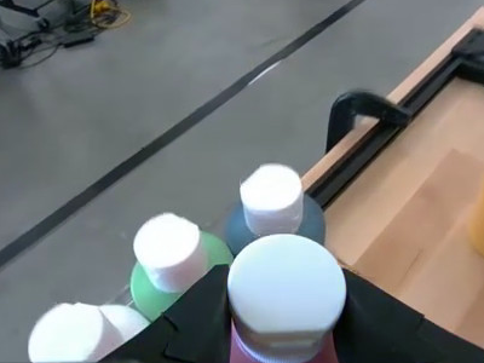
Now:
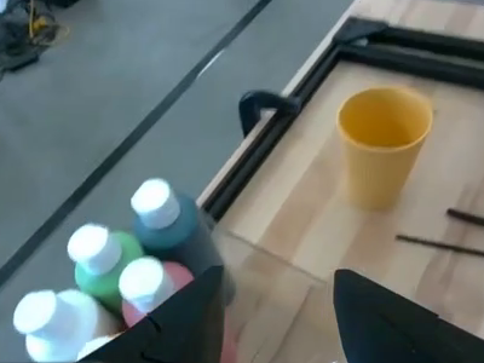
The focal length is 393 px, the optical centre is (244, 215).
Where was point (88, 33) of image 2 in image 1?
[148, 22]
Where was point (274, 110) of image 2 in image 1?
[375, 119]
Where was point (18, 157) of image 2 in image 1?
[55, 131]
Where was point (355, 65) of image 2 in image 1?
[474, 85]
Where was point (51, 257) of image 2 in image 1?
[69, 238]
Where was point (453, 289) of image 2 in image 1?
out of view
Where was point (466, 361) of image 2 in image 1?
on the gripper
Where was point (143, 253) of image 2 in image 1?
hidden
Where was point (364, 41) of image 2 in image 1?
out of view
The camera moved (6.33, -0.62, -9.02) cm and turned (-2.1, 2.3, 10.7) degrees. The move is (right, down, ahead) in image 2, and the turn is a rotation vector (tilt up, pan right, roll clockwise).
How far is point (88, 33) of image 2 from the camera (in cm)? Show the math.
Match in image 1: (148, 22)
Lens distortion: small
Corrected for the turn = (148, 22) rotated by (2.1, -2.3, -10.7) degrees = (92, 25)
Shift in y = 25 - 33 = -8 px, too small to triangulate
Depth by eye ≈ 248.3 cm
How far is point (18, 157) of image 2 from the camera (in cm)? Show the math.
Match in image 1: (55, 131)
Lens distortion: small
Corrected for the turn = (55, 131) rotated by (2.1, -2.3, -10.7) degrees = (20, 153)
Shift in y = 153 - 157 = -4 px, too small to triangulate
Depth by eye ≈ 191.5 cm
